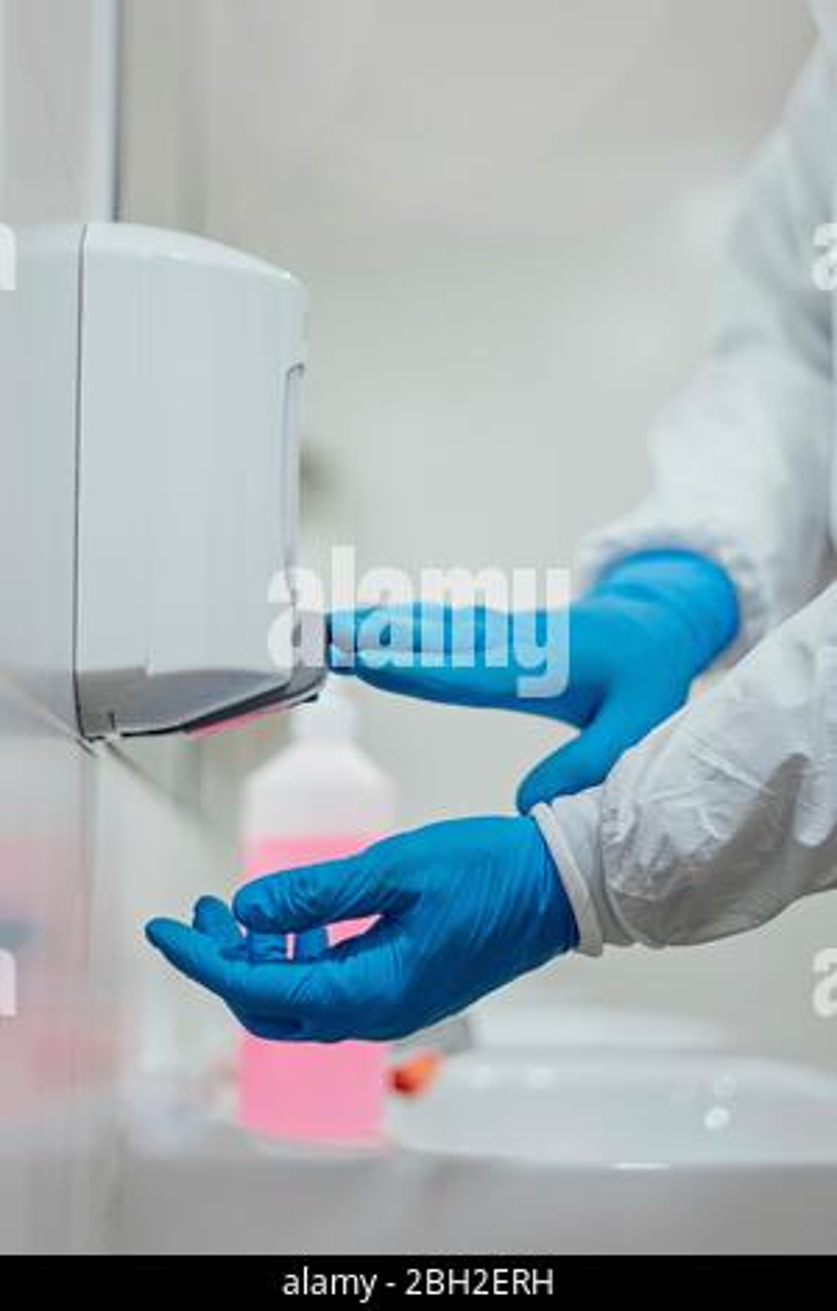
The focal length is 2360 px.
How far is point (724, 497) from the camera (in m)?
1.276
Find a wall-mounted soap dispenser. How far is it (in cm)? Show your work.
Position in the image: (185, 481)
Edge pixels: (179, 235), (179, 726)
Span in the image = 726 − 235 = 491 px
Physical span ≈ 19.2 cm
Depth = focal length × physical span / span in the image = 2360 × 19.2 / 491 = 92.3 cm
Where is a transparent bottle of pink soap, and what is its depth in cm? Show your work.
Position in the image: (299, 835)
Edge pixels: (316, 1142), (333, 684)
Span in the image = √((333 − 316)² + (1142 − 684)²) = 458 px
Physical span ≈ 24.8 cm
Depth = focal length × physical span / span in the image = 2360 × 24.8 / 458 = 127.8 cm
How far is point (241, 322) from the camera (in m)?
0.937
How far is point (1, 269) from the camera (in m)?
0.775
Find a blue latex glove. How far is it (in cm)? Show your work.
Position in the image: (411, 944)
Edge pixels: (182, 972), (562, 893)
Span in the image = √((562 − 182)² + (972 − 893)²) = 388 px
Physical span ≈ 15.1 cm
Depth = focal length × physical span / span in the image = 2360 × 15.1 / 388 = 91.8 cm
